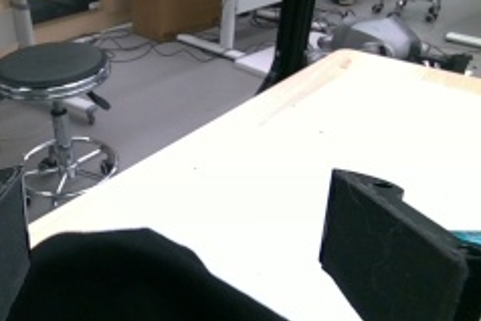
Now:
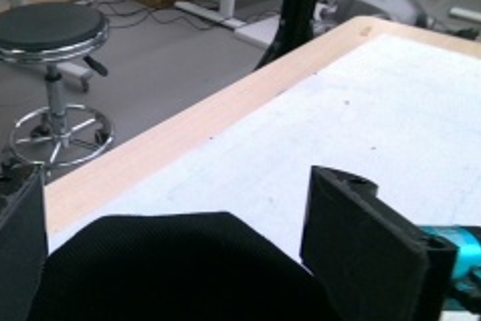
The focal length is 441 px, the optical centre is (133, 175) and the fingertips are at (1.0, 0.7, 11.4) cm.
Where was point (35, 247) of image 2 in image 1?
[14, 253]
